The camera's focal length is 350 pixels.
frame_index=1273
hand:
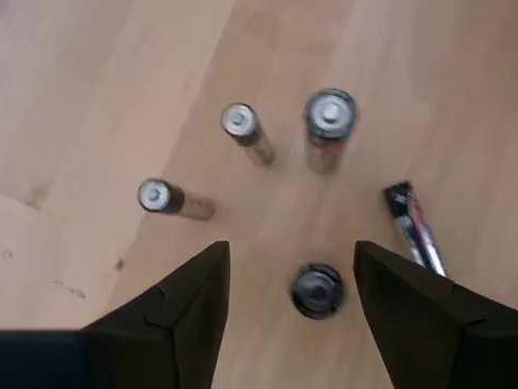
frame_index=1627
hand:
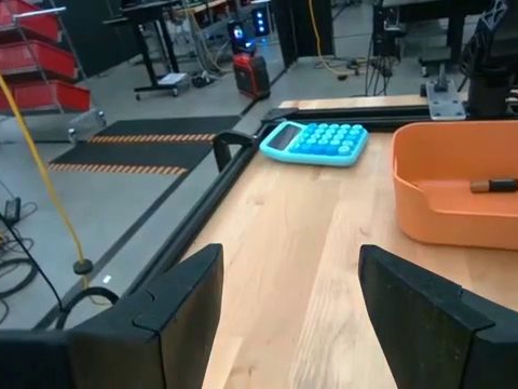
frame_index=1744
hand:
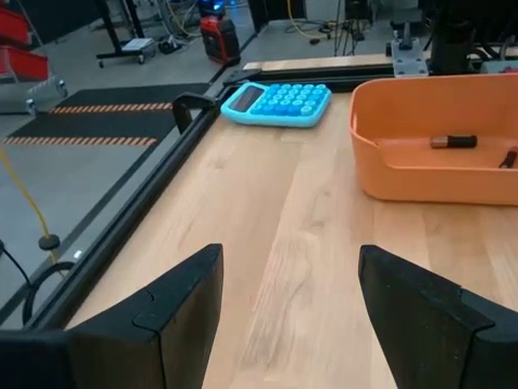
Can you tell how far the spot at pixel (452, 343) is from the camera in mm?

The estimated depth of the spot at pixel (452, 343) from the camera is 62 millimeters.

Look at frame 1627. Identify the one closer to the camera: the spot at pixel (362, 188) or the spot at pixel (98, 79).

Between the spot at pixel (362, 188) and the spot at pixel (98, 79), the one that comes first in depth is the spot at pixel (362, 188).

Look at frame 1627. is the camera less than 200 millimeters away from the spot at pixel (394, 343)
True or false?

True.

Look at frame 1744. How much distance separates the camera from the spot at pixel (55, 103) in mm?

The spot at pixel (55, 103) appears at a camera distance of 3264 millimeters.

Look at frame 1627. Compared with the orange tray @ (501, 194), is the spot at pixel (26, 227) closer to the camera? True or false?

False.

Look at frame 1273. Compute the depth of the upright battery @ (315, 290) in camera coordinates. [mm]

The picture puts the upright battery @ (315, 290) at a depth of 88 millimeters.

